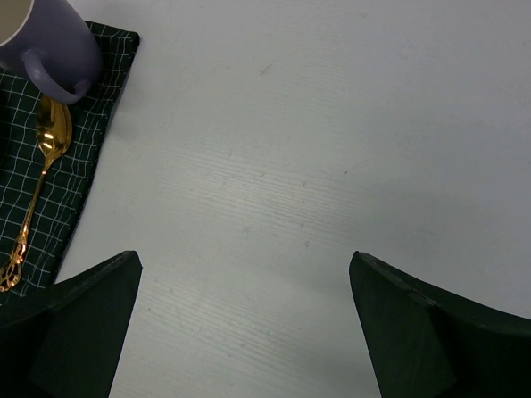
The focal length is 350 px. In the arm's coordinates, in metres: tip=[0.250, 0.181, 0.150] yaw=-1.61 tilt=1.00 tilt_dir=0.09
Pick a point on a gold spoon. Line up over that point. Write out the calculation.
Gold spoon: at (53, 128)
Spot straight below the gripper: (282, 256)
Error right in the image ≈ -0.215 m
Error up in the image ≈ 0.125 m
Image right, in the arm's axes = (cos(yaw), sin(yaw)) = (cos(-1.61), sin(-1.61)) = (-0.039, -0.999)
Image up, in the arm's axes = (-sin(yaw), cos(yaw)) = (0.999, -0.039)
Move = error right · image right + error up · image up = -0.215 · (-0.039, -0.999) + 0.125 · (0.999, -0.039) = (0.133, 0.210) m
Target = tip + move = (0.250, 0.181) + (0.133, 0.210) = (0.383, 0.391) m
Length of the move = √(0.133² + 0.210²) = 0.249 m
Lined up before moving (within 0.02 m)? 0.249 ≥ 0.02, so no
